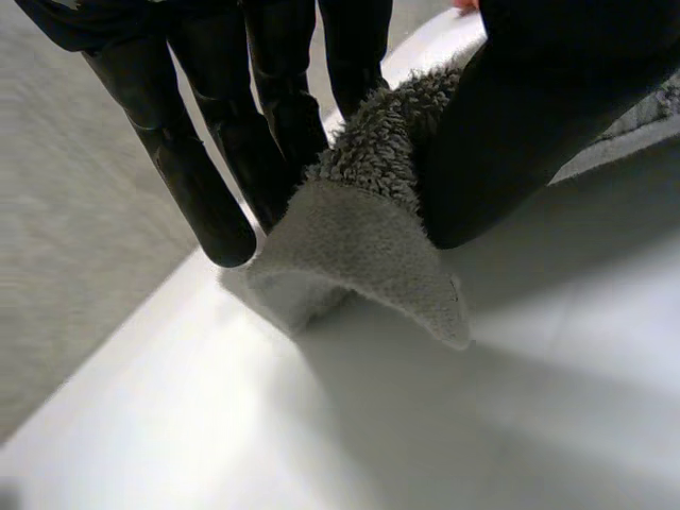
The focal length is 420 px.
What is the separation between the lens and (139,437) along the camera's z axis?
28.1cm

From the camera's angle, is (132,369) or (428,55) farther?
(428,55)

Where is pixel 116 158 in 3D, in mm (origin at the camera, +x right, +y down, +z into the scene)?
(-296, -131, 545)

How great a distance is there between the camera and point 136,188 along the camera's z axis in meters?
0.560

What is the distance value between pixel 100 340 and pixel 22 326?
0.085 metres

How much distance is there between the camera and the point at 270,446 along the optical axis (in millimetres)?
195

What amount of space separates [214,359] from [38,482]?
18.8 centimetres

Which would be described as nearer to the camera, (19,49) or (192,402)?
(192,402)

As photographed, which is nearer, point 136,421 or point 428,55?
point 136,421

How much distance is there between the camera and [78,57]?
518 millimetres

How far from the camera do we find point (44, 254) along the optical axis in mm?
503

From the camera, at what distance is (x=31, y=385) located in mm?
499

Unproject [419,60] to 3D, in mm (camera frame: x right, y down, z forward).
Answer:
(113, -287, 600)

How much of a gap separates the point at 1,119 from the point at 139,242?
0.663ft

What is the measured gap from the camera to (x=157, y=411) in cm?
29.1

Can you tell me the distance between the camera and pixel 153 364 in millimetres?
361

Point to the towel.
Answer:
[361, 244]

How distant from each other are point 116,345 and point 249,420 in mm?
350
